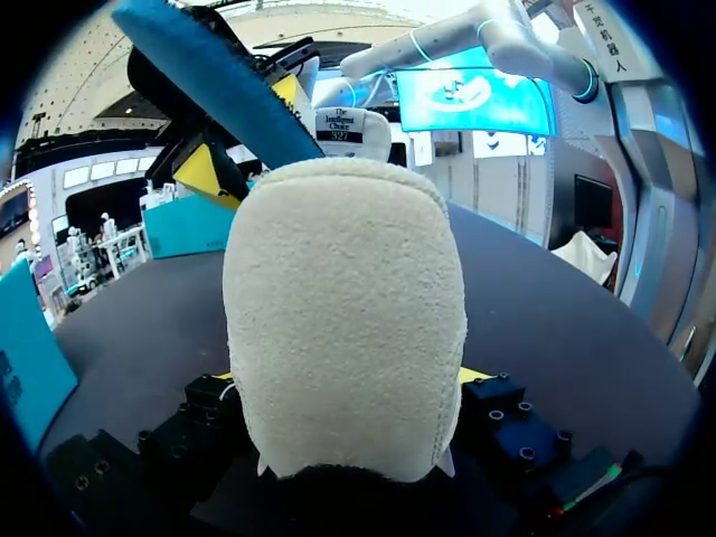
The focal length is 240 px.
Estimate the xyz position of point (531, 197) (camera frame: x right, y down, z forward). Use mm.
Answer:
(2609, -1138, 2661)

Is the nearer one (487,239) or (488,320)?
(488,320)

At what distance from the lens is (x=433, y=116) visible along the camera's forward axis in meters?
1.222

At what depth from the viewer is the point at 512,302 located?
0.208 meters

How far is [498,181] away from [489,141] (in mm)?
798

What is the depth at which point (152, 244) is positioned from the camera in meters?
0.459

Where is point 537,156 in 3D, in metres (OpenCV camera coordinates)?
(2.583, -1.680, 2.306)

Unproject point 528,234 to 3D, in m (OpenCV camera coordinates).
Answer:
(2.627, -0.606, 2.870)

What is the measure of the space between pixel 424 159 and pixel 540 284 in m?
5.442

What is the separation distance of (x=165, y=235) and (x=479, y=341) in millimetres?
663

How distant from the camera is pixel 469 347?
6.33 inches

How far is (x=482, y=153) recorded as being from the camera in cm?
361.3

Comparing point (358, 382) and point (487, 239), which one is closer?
point (358, 382)

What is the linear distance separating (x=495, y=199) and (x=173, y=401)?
15.085 feet

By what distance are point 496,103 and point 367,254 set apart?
1616 mm

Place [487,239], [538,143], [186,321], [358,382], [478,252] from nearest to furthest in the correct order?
[358,382] → [186,321] → [478,252] → [487,239] → [538,143]

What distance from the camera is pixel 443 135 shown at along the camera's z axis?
14.079 ft

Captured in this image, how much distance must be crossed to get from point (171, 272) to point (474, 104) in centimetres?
165.6

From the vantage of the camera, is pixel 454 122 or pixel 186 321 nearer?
pixel 186 321

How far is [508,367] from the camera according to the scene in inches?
5.25

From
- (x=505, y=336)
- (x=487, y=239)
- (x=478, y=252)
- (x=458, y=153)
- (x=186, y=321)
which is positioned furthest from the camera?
(x=458, y=153)

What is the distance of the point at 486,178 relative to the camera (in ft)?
12.124

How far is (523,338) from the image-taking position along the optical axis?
0.157 meters
